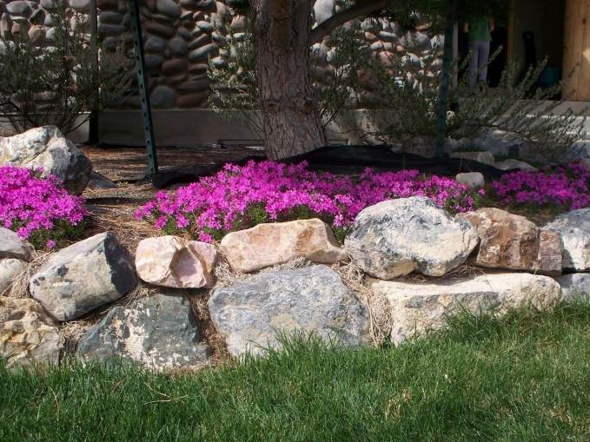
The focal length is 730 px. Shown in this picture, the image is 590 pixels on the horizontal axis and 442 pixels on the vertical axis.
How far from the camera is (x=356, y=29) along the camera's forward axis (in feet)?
25.8

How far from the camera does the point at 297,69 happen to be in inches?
213

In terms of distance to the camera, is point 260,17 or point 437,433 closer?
point 437,433

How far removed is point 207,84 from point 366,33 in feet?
7.08

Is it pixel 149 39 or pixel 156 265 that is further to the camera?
pixel 149 39

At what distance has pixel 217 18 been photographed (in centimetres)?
945

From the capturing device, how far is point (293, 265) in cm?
373

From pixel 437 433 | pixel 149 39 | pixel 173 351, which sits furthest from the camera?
pixel 149 39

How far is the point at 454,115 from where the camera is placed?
6.86m

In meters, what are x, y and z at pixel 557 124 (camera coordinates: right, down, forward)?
(2.27, -0.84, 6.38)

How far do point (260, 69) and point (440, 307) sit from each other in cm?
259

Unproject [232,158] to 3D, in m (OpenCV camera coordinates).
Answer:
(-0.67, -0.67, 7.81)

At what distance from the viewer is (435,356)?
3.13m

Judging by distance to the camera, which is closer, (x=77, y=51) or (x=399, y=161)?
(x=399, y=161)

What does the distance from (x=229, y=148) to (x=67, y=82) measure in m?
2.05

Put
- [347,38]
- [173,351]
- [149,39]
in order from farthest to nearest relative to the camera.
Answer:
[149,39] → [347,38] → [173,351]

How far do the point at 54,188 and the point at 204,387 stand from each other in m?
1.74

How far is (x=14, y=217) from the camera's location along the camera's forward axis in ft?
12.5

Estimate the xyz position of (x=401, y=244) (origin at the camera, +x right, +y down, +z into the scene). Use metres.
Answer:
(0.54, 0.12, 3.70)

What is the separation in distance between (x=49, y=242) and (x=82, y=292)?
443mm

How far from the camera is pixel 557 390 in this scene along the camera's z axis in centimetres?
277

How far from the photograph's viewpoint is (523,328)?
3490 millimetres

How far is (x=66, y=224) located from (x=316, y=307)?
4.60ft
